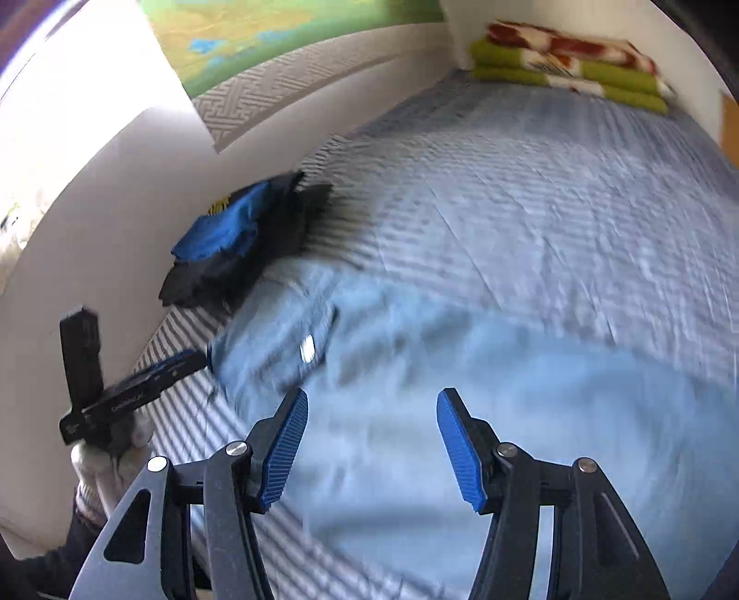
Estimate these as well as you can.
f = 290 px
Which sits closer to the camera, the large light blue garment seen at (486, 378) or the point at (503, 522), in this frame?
point at (503, 522)

